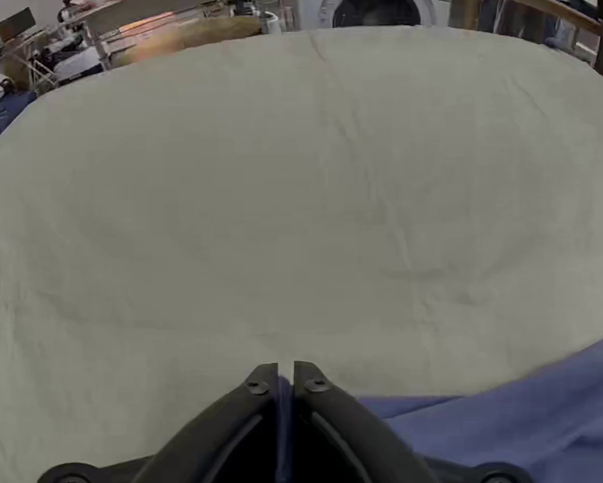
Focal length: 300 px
Checking point x=164, y=186 against point x=359, y=116, the farther from the camera turns out to be point x=359, y=116.
Relative to the camera, point x=137, y=129 sits at a depth of 12.2 in.
Point x=113, y=234 and point x=137, y=129 sit about 6.6 in from each other.
Behind point x=113, y=234, at a greater camera distance, sits point x=346, y=45, by 10.1 in.
